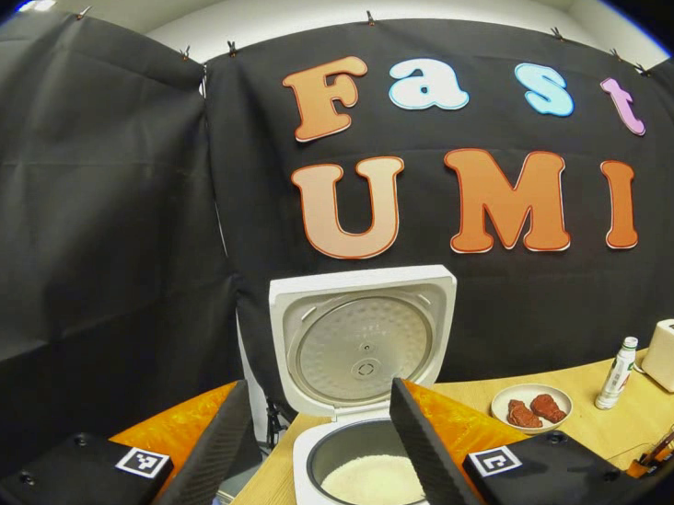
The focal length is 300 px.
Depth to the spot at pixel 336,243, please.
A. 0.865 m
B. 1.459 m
A. 0.865 m
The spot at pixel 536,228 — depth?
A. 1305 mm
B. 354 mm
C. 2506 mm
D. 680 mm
D. 680 mm
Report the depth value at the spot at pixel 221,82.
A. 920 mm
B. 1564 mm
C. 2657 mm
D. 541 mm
A. 920 mm
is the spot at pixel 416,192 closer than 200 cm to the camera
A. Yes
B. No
A. Yes
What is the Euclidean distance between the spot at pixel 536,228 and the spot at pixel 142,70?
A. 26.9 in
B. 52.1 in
B. 52.1 in
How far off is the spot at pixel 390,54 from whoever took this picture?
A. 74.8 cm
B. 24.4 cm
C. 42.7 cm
A. 74.8 cm
